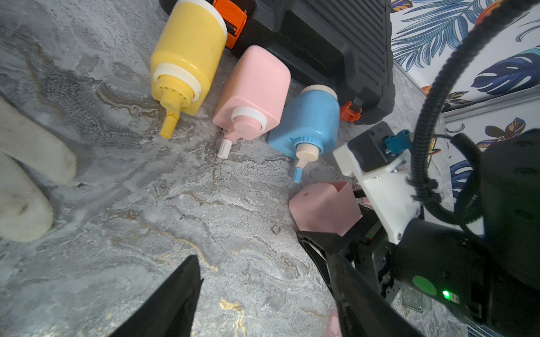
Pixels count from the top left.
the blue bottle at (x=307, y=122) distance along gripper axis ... 5 inches
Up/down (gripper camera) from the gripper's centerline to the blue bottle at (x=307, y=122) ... up
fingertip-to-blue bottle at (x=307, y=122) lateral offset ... right: 2 inches
